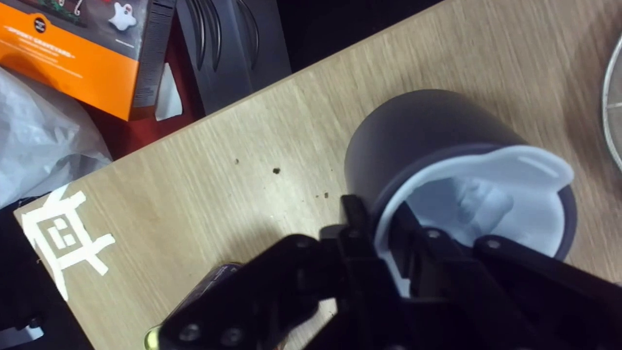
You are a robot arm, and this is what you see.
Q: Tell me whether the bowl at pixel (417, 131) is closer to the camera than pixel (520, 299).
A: nope
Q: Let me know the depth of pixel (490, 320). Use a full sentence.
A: Pixel (490, 320) lies at roughly 7.7 cm from the camera.
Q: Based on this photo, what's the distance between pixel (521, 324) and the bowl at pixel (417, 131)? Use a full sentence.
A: The distance of pixel (521, 324) from the bowl at pixel (417, 131) is about 9.3 cm.
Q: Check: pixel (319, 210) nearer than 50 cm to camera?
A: yep
